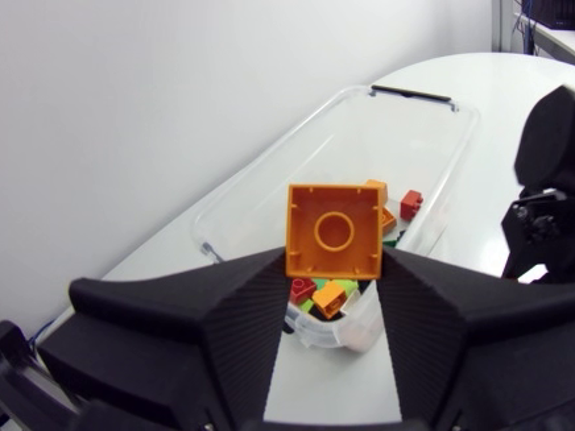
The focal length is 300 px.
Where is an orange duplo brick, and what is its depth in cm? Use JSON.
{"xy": [335, 212], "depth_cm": 10.0}
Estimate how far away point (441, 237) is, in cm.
39.1
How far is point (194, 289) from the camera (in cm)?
5.0
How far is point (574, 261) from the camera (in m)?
0.174
